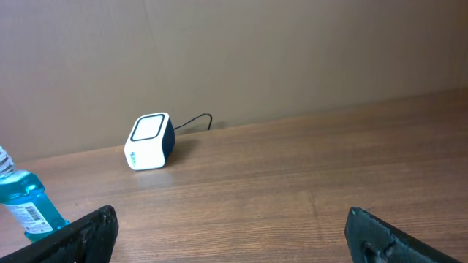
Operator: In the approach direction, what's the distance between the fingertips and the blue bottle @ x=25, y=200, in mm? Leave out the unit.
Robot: 172
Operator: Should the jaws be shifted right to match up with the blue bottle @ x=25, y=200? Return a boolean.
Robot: false
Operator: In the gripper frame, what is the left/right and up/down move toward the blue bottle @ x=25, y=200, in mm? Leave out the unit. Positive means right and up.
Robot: [-276, -143]
